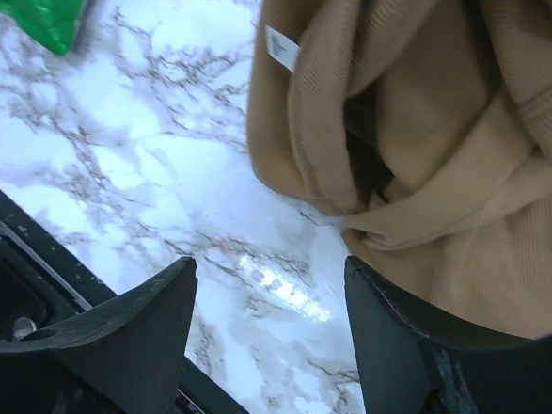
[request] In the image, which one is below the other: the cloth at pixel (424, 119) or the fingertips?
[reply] In the image, the fingertips are below the cloth at pixel (424, 119).
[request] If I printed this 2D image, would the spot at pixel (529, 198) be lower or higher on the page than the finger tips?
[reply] In the 2D image, the spot at pixel (529, 198) appears higher than the finger tips.
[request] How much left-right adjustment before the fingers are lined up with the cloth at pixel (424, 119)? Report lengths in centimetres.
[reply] Approximately 7 cm right.
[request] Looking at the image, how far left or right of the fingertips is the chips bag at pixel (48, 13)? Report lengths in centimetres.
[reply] 20 cm left, roughly.
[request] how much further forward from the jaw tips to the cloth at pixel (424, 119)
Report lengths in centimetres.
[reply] 6 cm.
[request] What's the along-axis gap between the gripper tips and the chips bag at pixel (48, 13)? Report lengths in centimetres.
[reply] About 27 cm.
